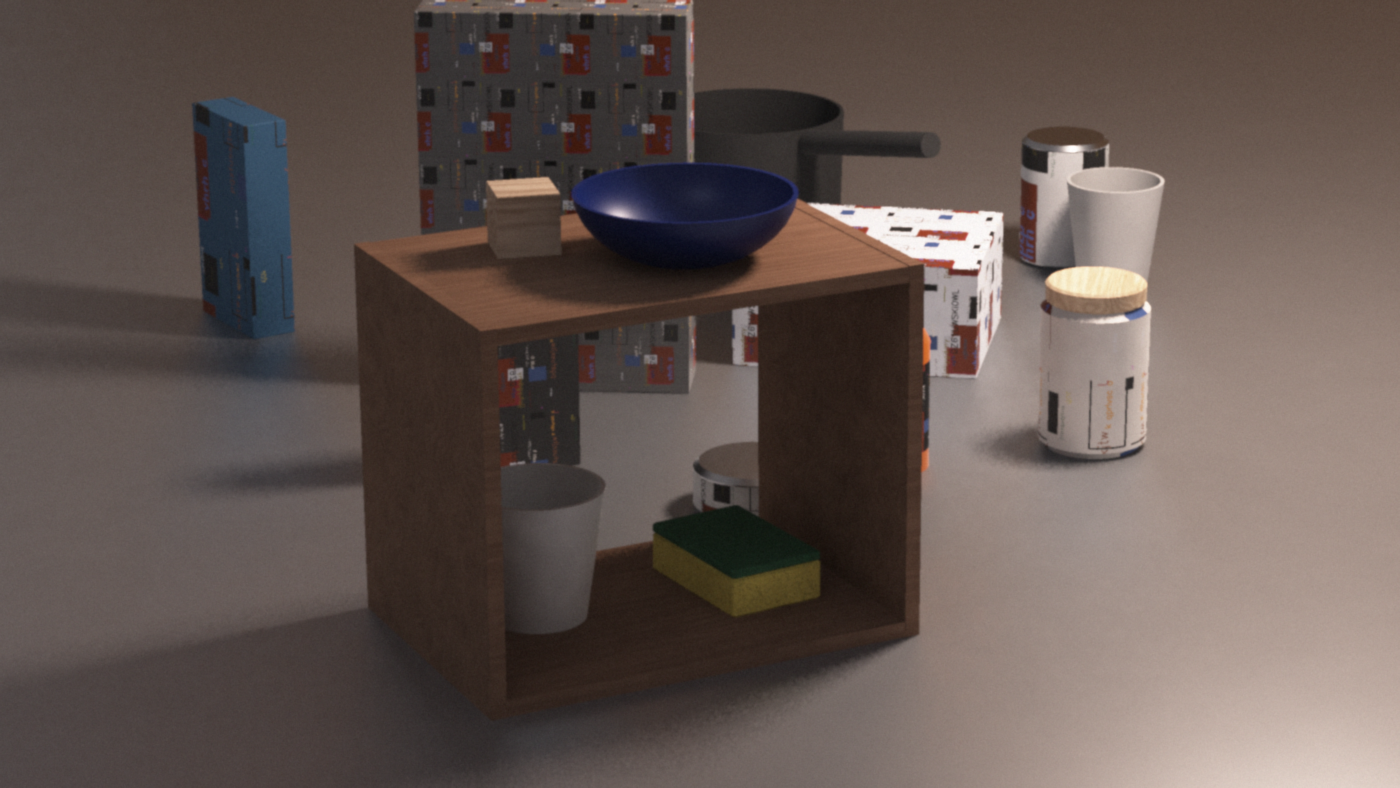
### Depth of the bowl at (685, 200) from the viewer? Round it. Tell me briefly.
7 feet from the camera.

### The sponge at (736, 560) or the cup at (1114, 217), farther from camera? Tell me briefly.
The cup is farther.

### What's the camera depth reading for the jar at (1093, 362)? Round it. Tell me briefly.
I'd estimate 8 feet.

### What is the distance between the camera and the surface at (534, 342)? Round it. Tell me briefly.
8 feet.

